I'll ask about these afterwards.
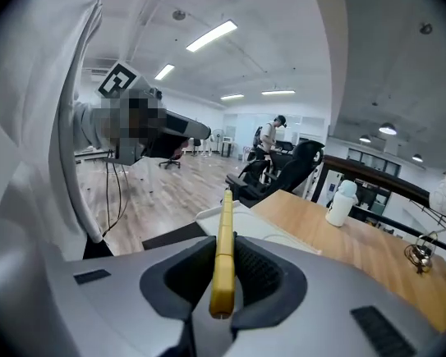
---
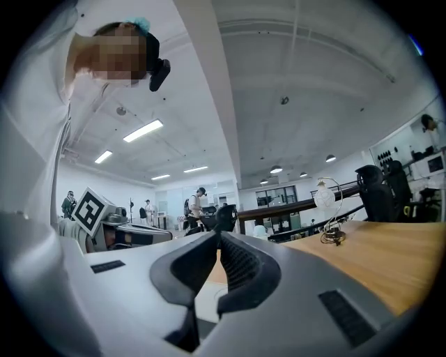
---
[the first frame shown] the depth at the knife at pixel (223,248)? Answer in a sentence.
It's 0.09 metres away.

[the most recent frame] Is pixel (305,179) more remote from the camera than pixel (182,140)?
yes

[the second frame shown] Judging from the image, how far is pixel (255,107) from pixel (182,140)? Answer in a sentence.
They're about 2.78 metres apart.

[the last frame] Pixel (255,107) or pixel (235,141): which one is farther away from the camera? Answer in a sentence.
It's pixel (255,107).

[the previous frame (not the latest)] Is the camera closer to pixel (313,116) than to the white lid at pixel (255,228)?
no

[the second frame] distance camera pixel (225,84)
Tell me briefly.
Somewhere near 0.79 metres.

